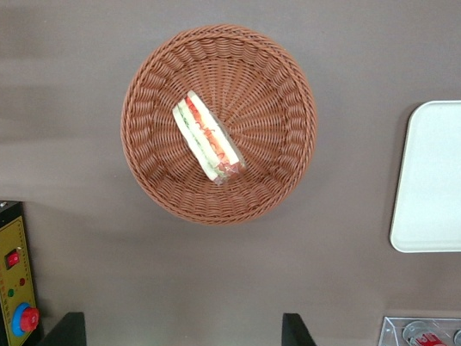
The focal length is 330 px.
Q1. Does the basket measure less than 0.6 m from side to side? Reply YES or NO.
A1. YES

Q2. Estimate the camera's range to the tray. Report lengths in m. A rough figure will do.
A2. 0.57

Q3. How far are the basket at (282,163) and the tray at (440,181) from each other (m)? A rough figure will do.
A3. 0.28

